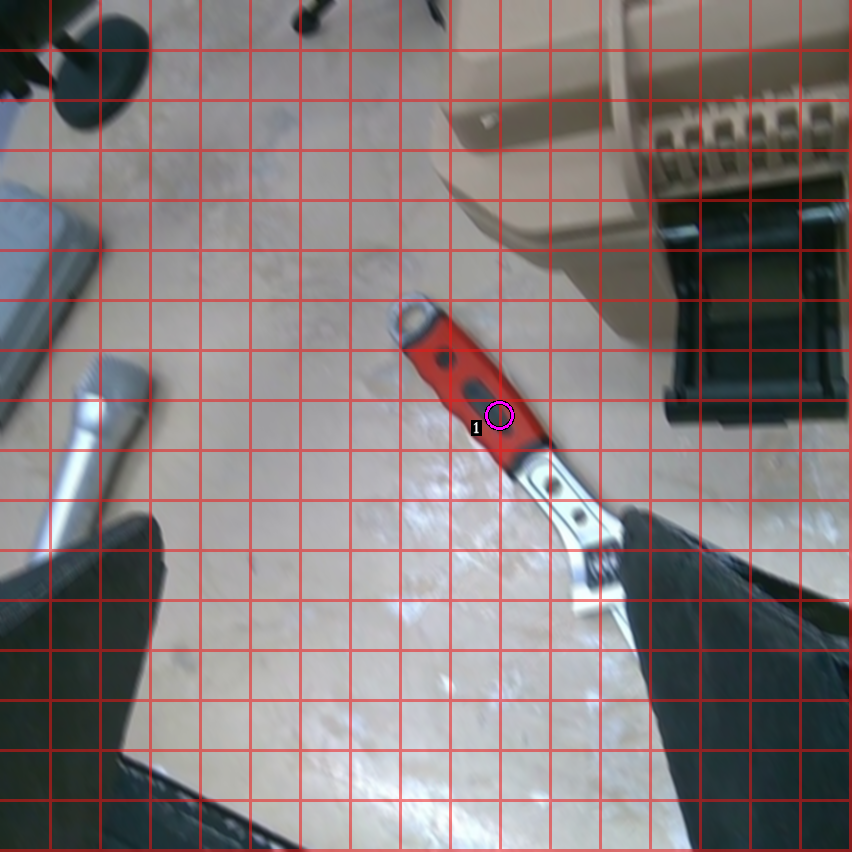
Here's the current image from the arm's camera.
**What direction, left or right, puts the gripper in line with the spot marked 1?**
right

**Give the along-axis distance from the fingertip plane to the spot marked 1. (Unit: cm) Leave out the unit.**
20.8

